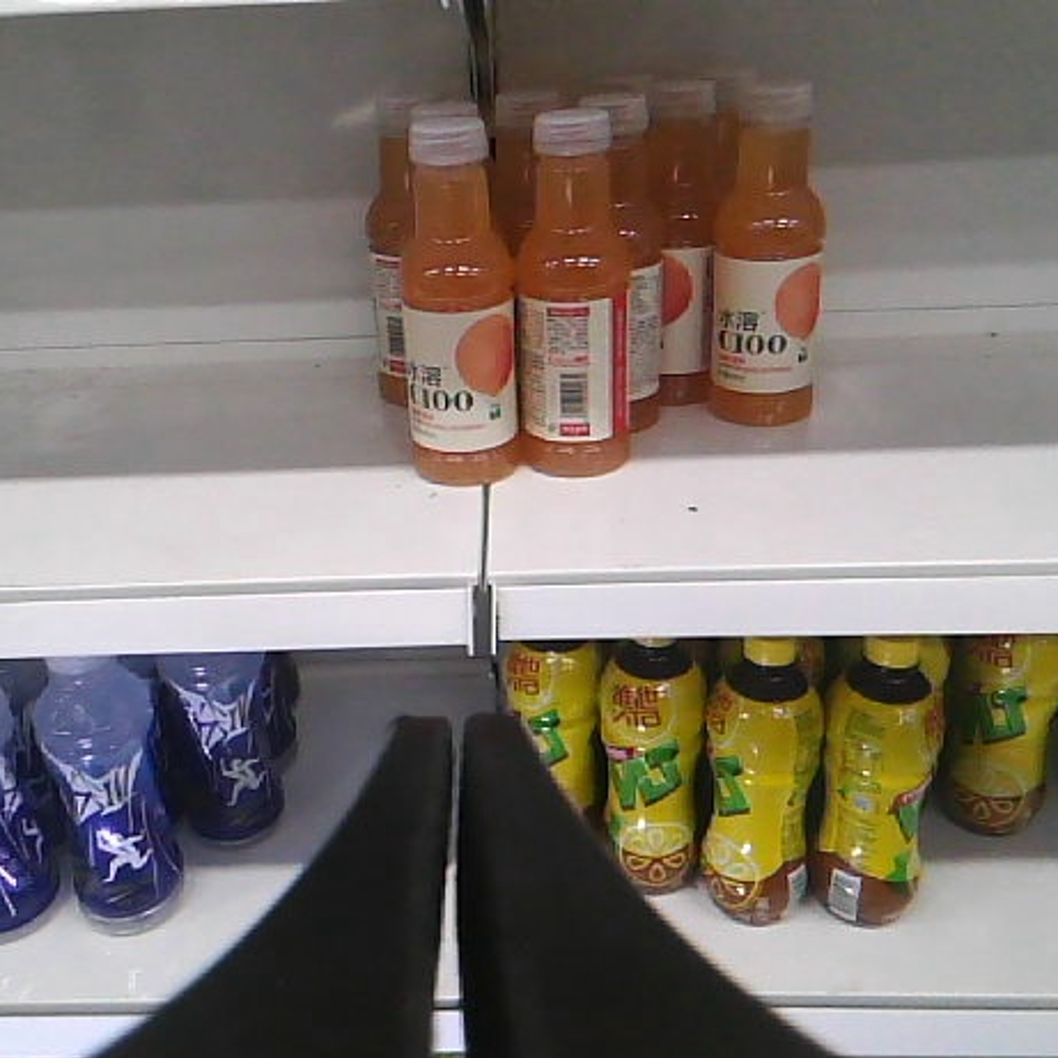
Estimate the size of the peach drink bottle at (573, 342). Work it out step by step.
Physical span ~ 19.7 cm
Edges: (573, 109), (573, 476)
Span in the image = 476 - 109 = 367 px
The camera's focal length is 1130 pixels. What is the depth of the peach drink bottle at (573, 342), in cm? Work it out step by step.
Distance from the camera = focal length * physical span / span in the image = 1130 * 19.7 / 367 = 60.7 cm
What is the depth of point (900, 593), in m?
0.540
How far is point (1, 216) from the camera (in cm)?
83.6
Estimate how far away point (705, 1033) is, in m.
0.065
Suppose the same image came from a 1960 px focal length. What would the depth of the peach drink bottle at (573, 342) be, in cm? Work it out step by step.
Distance from the camera = focal length * physical span / span in the image = 1960 * 19.7 / 367 = 105.2 cm
